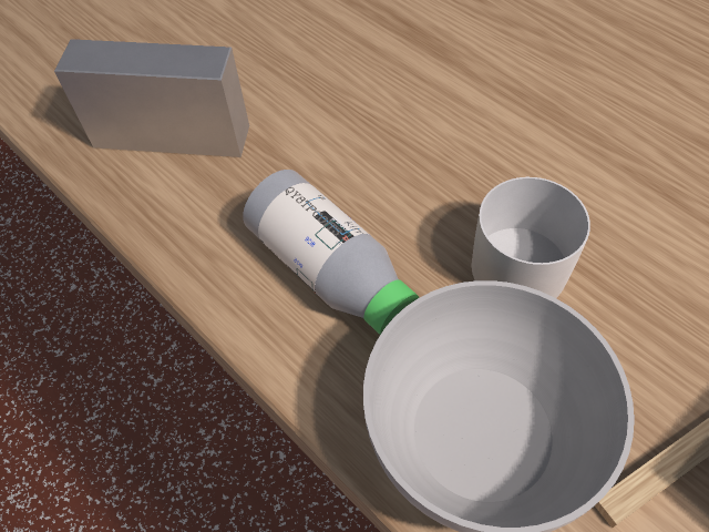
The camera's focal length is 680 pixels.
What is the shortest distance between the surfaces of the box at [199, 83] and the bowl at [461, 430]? 18.5 centimetres
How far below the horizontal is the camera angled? 57°
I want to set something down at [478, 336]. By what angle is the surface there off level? 55°
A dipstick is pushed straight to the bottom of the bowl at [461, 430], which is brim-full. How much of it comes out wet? 5.1 centimetres
